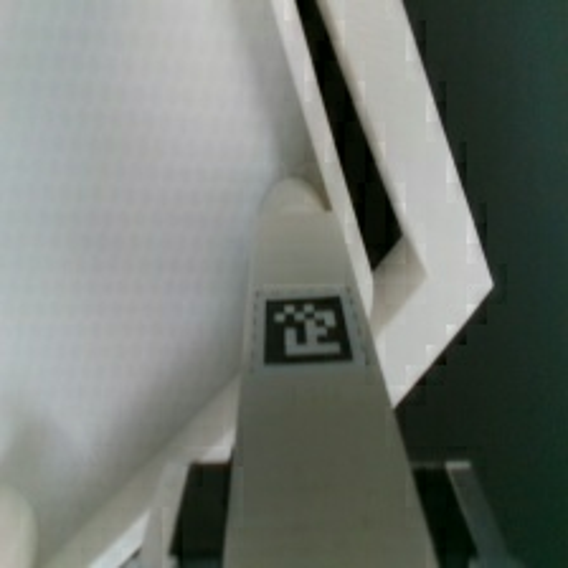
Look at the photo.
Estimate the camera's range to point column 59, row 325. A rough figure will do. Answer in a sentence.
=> The distance between the lens and point column 59, row 325 is 18 centimetres.
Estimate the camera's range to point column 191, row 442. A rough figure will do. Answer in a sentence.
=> The distance between the lens and point column 191, row 442 is 16 centimetres.
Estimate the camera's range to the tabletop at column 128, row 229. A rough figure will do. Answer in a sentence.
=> The distance between the lens and the tabletop at column 128, row 229 is 17 centimetres.
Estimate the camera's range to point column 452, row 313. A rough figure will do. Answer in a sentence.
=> The distance between the lens and point column 452, row 313 is 16 centimetres.
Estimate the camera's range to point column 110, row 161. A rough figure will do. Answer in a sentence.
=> The distance between the lens and point column 110, row 161 is 17 centimetres.
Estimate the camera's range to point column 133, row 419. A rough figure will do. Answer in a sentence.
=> The distance between the lens and point column 133, row 419 is 18 centimetres.
